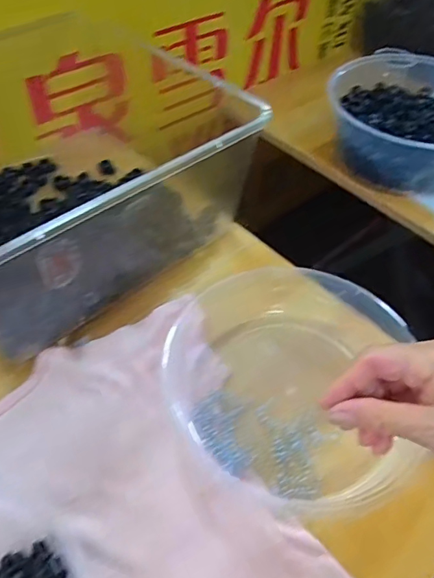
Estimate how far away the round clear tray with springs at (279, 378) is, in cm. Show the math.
Opposite edges: (165, 341), (414, 341)
Physical size ≈ 20.2 cm
Size in the image = 414 − 165 = 249 px
Focal length ≈ 480 px
Distance = focal length × physical size / size in the image = 480 × 20.2 / 249 = 38.9 cm
